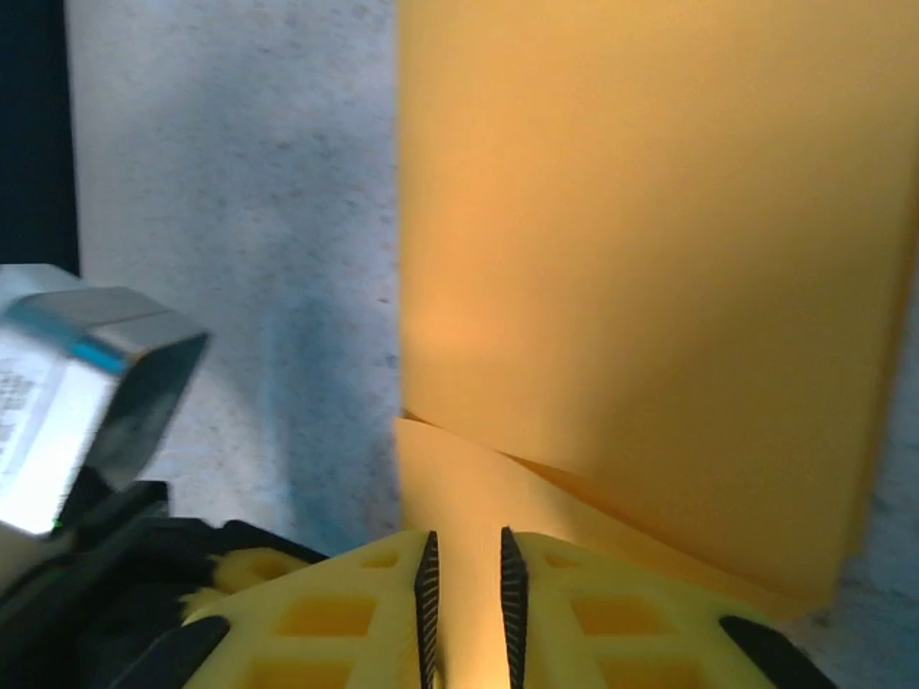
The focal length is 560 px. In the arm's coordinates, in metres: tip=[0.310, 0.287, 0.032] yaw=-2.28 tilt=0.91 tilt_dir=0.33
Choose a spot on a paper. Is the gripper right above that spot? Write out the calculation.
Paper: pixel (646, 259)
Spot straight below the gripper: (558, 525)
Error right in the picture ~ 0.020 m
Error up in the picture ~ 0.049 m
Picture right, in the arm's axes = (cos(yaw), sin(yaw)) = (cos(-2.28), sin(-2.28)) = (-0.651, -0.759)
Picture up, in the arm's axes = (-sin(yaw), cos(yaw)) = (0.759, -0.651)
Move = error right * picture right + error up * picture up = 0.020 * (-0.651, -0.759) + 0.049 * (0.759, -0.651) = (0.024, -0.047) m
Target = tip + move = (0.310, 0.287) + (0.024, -0.047) = (0.334, 0.240) m
Distance to move = sqrt(0.024**2 + (-0.047)**2) = 0.053 m
Lined up (within 0.02 m)? 0.053 >= 0.02, so no
